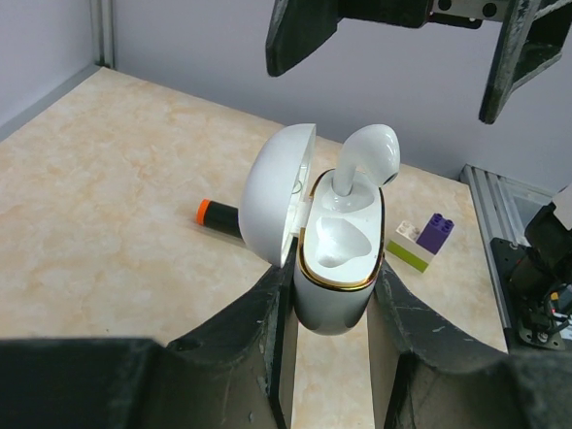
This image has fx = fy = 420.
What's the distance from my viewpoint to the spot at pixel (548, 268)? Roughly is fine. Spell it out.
Fifty-three centimetres.

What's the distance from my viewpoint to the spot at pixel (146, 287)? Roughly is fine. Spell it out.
Forty-seven centimetres.

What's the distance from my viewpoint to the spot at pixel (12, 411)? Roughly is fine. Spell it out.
Three centimetres.

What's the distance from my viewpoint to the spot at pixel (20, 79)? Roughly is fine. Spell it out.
Sixty-four centimetres.

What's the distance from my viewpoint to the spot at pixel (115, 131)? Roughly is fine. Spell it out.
Sixty-five centimetres.

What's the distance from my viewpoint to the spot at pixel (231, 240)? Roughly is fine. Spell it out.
Fifty-five centimetres.

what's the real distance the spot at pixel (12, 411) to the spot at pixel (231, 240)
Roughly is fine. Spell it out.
Fifty-two centimetres.

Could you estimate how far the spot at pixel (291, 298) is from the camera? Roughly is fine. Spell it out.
Eleven centimetres.

